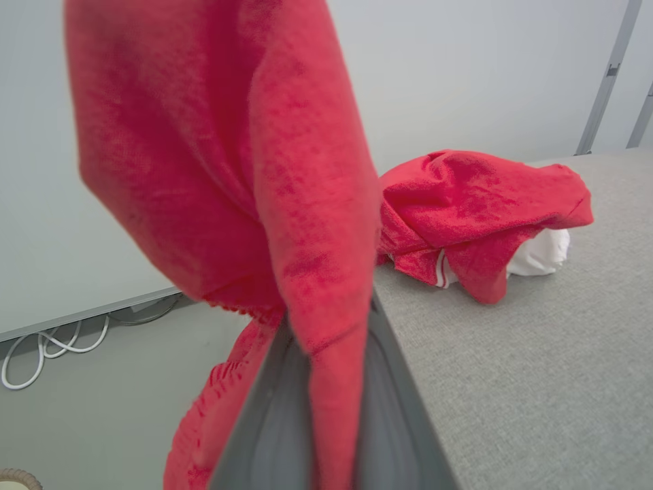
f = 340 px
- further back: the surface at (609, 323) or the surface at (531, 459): the surface at (609, 323)
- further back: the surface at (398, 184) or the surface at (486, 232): the surface at (398, 184)
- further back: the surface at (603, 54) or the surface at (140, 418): the surface at (603, 54)
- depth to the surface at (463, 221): 0.229 meters
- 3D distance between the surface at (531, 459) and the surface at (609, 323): 0.131 meters
